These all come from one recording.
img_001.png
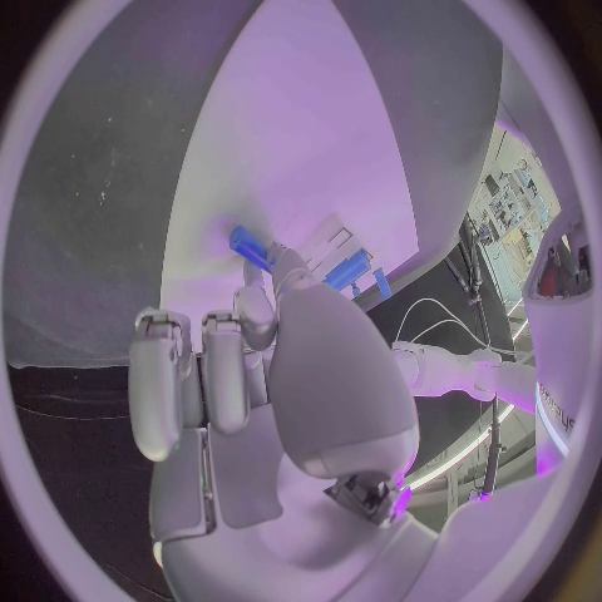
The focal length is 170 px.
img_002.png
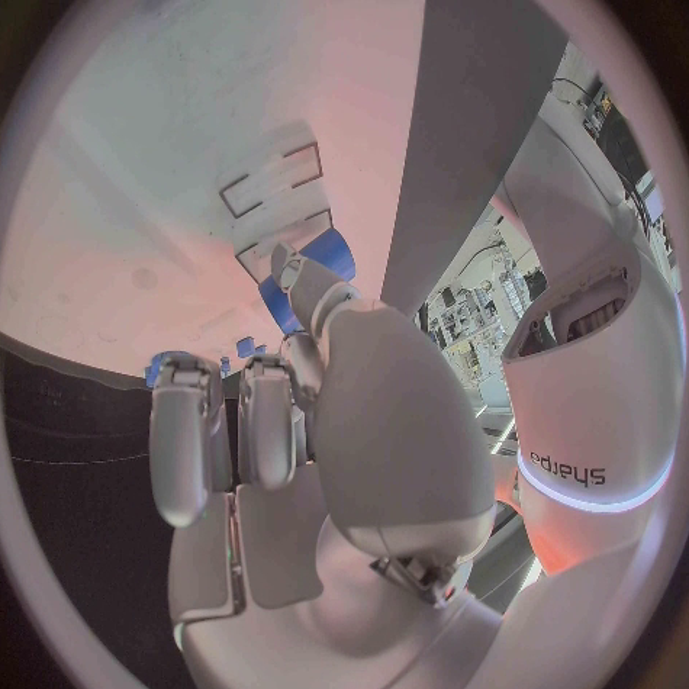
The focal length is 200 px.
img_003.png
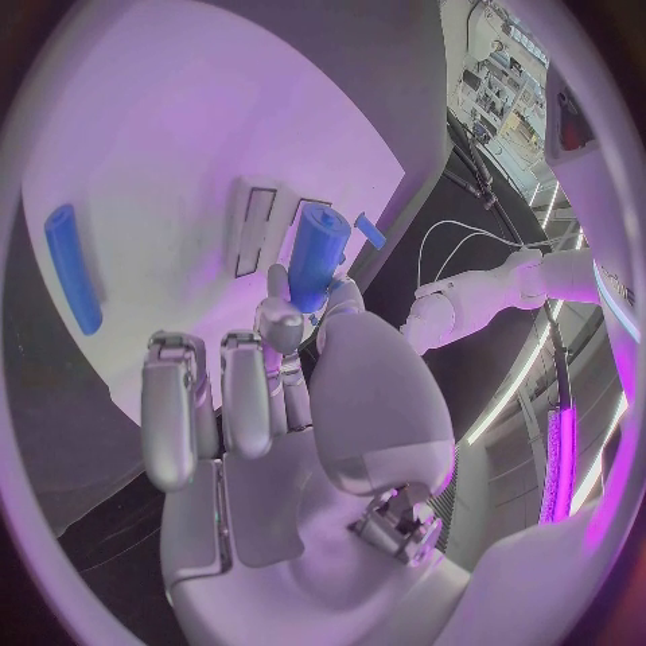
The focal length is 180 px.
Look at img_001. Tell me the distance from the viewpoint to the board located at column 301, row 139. 2.9 inches
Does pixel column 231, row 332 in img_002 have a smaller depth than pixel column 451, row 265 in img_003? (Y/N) Y
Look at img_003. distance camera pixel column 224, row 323 6.6 inches
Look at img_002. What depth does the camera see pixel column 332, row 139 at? 3.6 inches
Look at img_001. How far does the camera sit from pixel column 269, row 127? 2.5 inches
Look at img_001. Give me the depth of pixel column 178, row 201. 2.9 inches
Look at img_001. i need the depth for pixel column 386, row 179 4.6 inches
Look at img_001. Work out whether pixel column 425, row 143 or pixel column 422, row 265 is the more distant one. pixel column 422, row 265
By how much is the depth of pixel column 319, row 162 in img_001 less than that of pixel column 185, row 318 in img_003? 1.2 inches
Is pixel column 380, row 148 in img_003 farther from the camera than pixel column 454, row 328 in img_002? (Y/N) N
